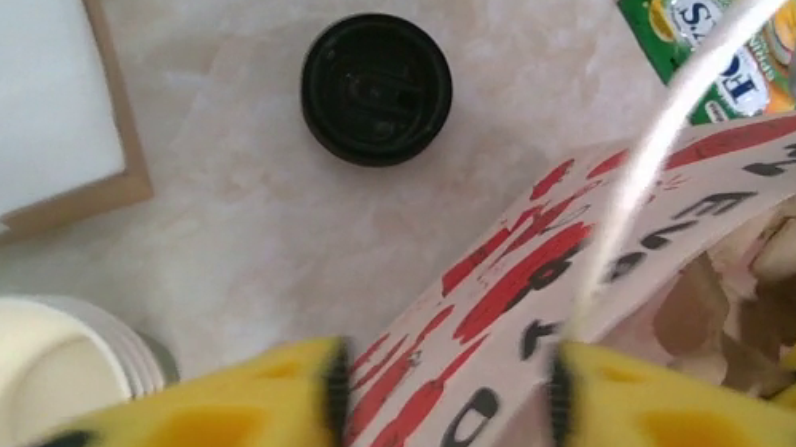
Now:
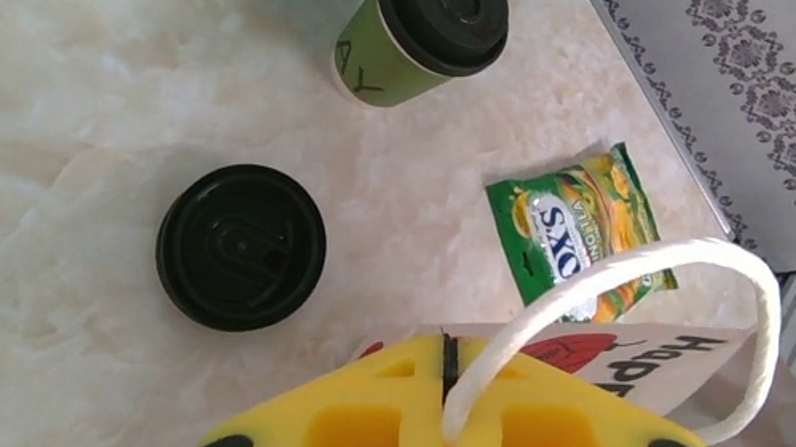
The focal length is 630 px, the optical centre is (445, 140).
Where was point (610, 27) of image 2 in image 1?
out of view
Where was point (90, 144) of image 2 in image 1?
[231, 34]
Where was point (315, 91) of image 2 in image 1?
out of view
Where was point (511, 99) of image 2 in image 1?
out of view
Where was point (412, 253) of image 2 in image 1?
[548, 79]
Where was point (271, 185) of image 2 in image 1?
[386, 30]
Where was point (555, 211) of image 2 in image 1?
[698, 7]
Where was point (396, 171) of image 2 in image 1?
[516, 5]
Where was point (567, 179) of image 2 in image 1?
out of view
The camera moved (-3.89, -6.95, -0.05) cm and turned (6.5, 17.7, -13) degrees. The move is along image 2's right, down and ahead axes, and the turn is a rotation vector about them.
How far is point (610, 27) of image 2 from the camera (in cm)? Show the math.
Match in image 1: out of view, so can't triangulate
Depth by eye ≈ 70.0 cm
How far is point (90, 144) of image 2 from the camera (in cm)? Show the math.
Match in image 1: (231, 34)
Lens distortion: small
Corrected for the turn = (231, 34) rotated by (-6.5, -17.7, 13) degrees = (16, 19)
Parallax in y = 19 - 144 = -125 px
Pixels from centre = 19 - 140 = -121 px
Depth = (focal length × move down - pixels from centre × move ahead) / parallax = (630 × (-6.95) - (-121) × (-0.05)) / (-125) = (-4378.5 - 6.05) / (-125) = -4384.55 / (-125) = 35.1 cm
